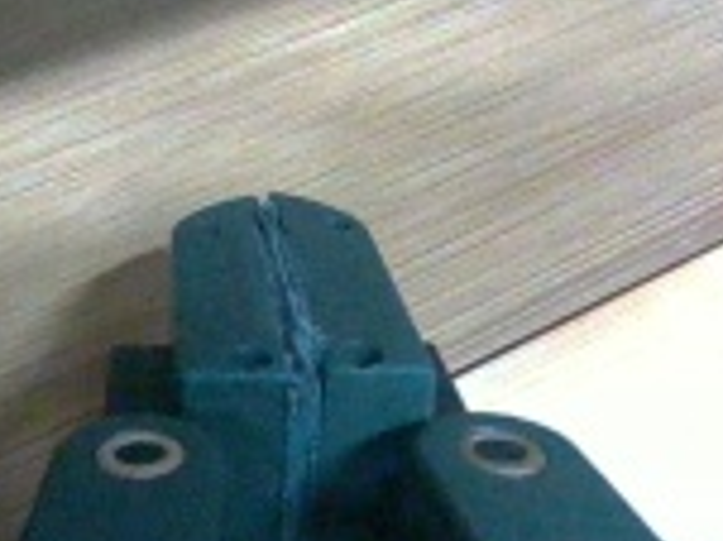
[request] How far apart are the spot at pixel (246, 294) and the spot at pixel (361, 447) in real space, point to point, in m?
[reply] 0.016 m
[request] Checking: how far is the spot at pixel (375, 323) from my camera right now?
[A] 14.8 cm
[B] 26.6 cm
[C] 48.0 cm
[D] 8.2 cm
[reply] [D] 8.2 cm
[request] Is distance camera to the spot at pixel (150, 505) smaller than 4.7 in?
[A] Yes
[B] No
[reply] [A] Yes
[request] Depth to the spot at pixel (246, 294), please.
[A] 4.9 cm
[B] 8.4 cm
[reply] [B] 8.4 cm
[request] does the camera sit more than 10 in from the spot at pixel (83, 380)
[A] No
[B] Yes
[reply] [A] No
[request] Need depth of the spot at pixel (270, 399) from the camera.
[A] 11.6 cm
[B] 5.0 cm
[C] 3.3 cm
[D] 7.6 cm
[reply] [D] 7.6 cm
